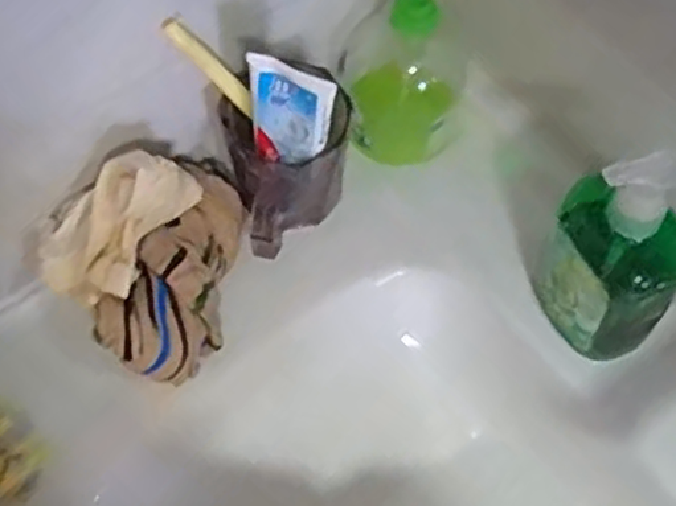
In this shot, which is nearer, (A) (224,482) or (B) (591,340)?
(B) (591,340)

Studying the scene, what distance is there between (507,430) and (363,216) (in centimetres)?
18.5

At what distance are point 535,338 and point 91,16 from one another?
36.1 centimetres

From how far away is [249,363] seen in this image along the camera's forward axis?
596mm

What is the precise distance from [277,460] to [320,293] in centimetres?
11.8

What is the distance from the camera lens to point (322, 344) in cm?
61.0

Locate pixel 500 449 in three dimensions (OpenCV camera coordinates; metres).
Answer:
(0.117, 0.141, 0.628)

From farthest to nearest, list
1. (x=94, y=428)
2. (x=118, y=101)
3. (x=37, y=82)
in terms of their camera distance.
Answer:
1. (x=94, y=428)
2. (x=118, y=101)
3. (x=37, y=82)

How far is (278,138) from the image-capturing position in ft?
1.76

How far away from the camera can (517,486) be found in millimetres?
626

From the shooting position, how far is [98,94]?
495 mm

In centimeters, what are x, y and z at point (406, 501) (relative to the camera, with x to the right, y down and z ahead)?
(5.0, 17.6, 63.0)

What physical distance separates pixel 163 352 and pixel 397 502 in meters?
0.21

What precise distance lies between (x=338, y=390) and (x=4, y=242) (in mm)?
237

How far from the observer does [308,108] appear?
1.636 ft

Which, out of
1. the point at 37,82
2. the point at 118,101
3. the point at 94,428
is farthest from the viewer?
the point at 94,428

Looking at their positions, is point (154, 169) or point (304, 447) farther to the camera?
point (304, 447)

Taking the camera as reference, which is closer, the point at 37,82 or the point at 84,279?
the point at 37,82

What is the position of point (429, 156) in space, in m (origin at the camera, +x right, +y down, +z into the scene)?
(0.066, -0.070, 0.628)

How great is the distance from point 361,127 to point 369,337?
148 millimetres

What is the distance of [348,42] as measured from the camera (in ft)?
2.00

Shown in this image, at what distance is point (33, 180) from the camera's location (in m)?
0.51

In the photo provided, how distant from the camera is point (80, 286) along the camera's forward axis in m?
0.55
